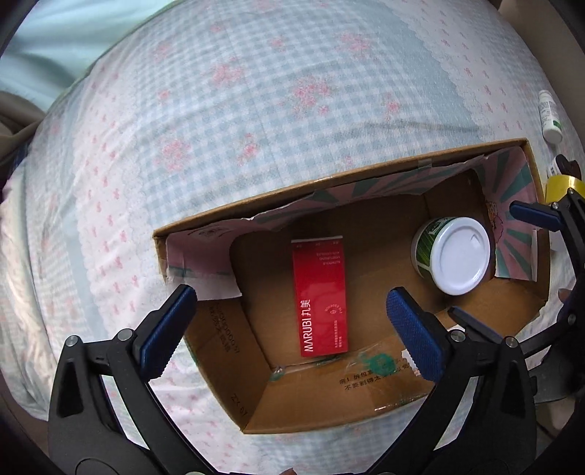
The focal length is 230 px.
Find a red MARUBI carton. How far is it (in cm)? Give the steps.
Pixel: (320, 296)
Endpoints: (295, 299), (345, 295)
Apparent span = √((345 − 295)² + (299 − 295)²) = 50 px
Real span ≈ 4.1 cm
Distance = focal length × real span / apparent span = 230 × 4.1 / 50 = 18.9 cm
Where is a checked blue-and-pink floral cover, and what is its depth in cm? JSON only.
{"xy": [255, 91], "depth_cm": 22.2}
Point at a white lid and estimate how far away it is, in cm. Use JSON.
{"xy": [459, 256], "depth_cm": 15.5}
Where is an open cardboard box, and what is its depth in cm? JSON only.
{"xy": [365, 171], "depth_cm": 11.7}
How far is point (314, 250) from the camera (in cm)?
17.5
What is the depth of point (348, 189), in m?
0.144
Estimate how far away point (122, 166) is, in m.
0.238
